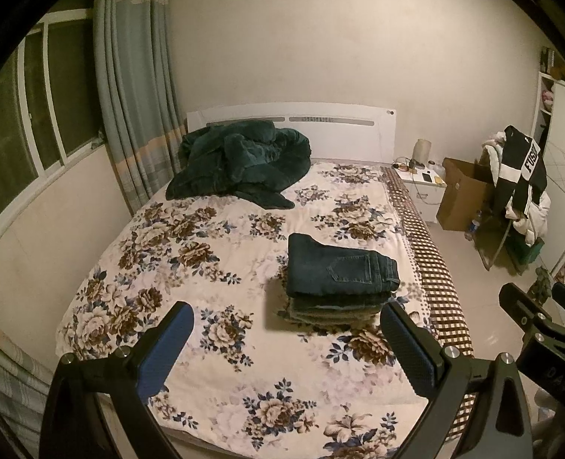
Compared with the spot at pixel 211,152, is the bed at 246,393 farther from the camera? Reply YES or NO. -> NO
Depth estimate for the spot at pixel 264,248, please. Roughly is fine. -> About 96 cm.
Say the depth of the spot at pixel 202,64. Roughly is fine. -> It's roughly 145 cm from the lens.
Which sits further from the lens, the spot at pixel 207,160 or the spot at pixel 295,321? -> The spot at pixel 207,160 is the farther one.
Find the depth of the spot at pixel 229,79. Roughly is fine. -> I'd estimate 153 cm.
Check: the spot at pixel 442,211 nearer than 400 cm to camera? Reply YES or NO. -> YES
